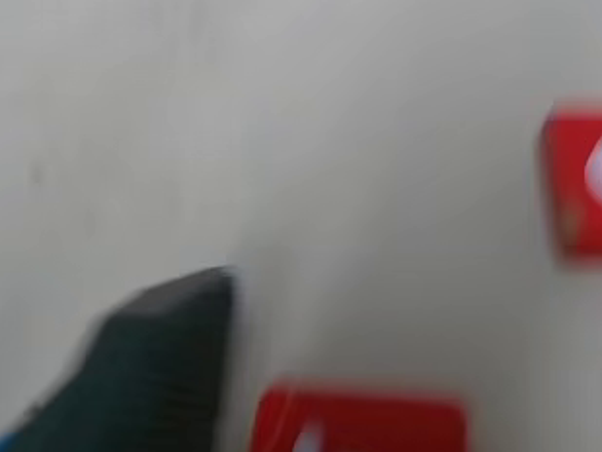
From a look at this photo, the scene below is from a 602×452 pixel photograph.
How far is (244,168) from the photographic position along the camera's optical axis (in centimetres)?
14.6

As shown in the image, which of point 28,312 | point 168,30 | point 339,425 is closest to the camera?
point 339,425

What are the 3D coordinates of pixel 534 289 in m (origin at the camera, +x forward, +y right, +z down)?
(0.126, 0.039, 0.011)

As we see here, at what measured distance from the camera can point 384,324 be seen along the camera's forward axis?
0.406 ft

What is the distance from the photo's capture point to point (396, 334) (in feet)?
0.401

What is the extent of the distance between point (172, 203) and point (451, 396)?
0.202 feet

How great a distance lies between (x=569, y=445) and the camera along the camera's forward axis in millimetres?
109

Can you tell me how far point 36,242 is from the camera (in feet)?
0.464

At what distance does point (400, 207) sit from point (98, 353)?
0.242ft

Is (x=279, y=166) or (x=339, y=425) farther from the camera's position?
(x=279, y=166)

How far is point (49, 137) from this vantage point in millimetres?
156

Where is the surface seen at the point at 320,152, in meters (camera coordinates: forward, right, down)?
(0.147, 0.004, -0.014)

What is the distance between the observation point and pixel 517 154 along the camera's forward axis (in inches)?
5.56

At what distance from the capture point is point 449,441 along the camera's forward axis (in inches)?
4.19

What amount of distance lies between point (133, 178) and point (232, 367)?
0.046 metres

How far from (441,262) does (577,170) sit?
0.029 metres

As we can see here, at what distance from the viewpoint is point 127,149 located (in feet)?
0.499

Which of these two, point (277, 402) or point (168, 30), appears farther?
point (168, 30)

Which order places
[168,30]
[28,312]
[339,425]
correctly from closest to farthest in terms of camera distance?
[339,425]
[28,312]
[168,30]

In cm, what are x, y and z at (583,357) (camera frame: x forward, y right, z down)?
(11.8, 4.5, 2.1)

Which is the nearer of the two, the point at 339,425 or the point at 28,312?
the point at 339,425

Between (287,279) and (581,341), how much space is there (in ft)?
0.162
